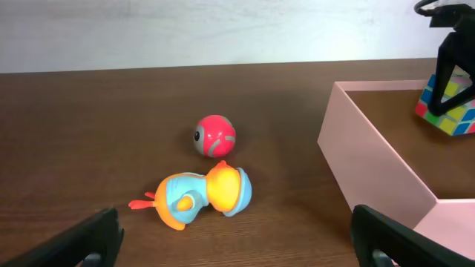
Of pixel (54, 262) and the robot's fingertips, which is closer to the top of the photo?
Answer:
The robot's fingertips are closer to the top edge than pixel (54, 262).
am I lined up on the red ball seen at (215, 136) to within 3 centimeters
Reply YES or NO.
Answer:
NO
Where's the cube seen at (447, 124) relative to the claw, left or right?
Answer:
Right, as far as I can tell.
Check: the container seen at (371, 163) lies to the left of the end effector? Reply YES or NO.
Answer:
NO
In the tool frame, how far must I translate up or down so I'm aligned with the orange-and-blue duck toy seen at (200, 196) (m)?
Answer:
It's 0.090 meters down.
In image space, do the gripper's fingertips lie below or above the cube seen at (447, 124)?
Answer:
The gripper's fingertips appear below the cube seen at (447, 124) in the photo.
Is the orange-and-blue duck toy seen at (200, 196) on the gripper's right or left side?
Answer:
Left, I think.
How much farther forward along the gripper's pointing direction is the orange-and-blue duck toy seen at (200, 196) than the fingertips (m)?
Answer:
Around 0.118 meters to go.
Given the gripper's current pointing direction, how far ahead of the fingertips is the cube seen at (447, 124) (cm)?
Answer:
About 19.6 centimeters along the axis.
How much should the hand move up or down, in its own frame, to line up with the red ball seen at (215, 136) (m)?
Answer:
The gripper's vertical error to the red ball seen at (215, 136), expressed in its own frame, is 0.067 meters down.
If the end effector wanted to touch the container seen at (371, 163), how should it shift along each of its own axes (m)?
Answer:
It's 0.132 meters right, 0.059 meters down and 0.131 meters forward.
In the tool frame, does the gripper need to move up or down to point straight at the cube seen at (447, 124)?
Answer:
For pointing at the cube seen at (447, 124), the required vertical shift in the gripper's own frame is down.
